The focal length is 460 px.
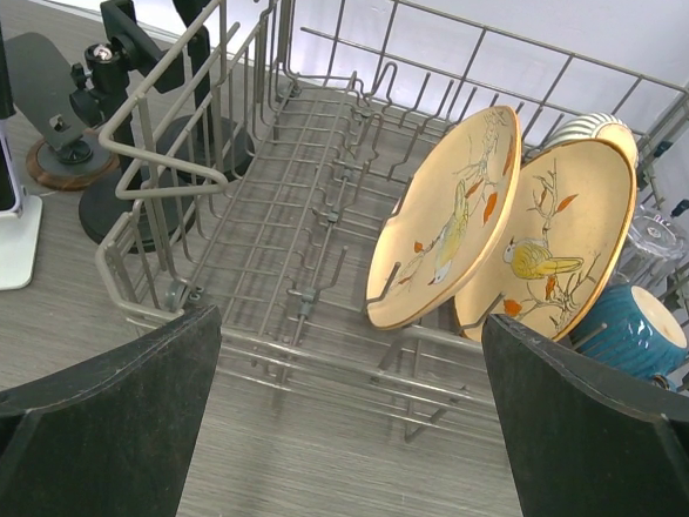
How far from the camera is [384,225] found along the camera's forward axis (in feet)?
1.532

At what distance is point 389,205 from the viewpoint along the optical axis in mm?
554

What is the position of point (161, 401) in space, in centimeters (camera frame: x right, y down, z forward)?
(-4.3, 3.3, 10.8)

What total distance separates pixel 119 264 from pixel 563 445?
27.0 cm

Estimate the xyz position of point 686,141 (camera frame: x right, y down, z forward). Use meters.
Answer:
(0.468, -0.160, 0.613)

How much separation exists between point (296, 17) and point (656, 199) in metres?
0.530

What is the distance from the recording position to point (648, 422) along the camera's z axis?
0.204ft

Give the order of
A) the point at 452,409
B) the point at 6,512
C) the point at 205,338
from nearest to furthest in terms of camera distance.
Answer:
the point at 6,512
the point at 205,338
the point at 452,409

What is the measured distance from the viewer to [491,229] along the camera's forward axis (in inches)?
11.44

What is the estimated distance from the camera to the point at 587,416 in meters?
0.079

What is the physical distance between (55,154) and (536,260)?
1.627ft

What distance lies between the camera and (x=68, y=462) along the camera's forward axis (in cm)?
7.4

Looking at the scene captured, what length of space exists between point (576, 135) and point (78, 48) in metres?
0.643

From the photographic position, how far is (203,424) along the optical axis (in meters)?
0.370

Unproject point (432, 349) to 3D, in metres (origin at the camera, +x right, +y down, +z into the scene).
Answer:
(0.087, 0.090, 0.449)

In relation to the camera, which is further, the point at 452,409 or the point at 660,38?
the point at 660,38

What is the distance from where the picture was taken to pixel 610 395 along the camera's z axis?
3.03 inches

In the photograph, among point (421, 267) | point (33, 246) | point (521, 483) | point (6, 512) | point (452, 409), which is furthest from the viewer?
point (33, 246)

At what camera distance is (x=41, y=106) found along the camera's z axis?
0.437 meters

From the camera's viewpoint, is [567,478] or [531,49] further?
[531,49]

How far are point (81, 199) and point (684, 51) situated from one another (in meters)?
0.743

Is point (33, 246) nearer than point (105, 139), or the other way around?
point (105, 139)

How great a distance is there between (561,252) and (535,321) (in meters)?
0.060
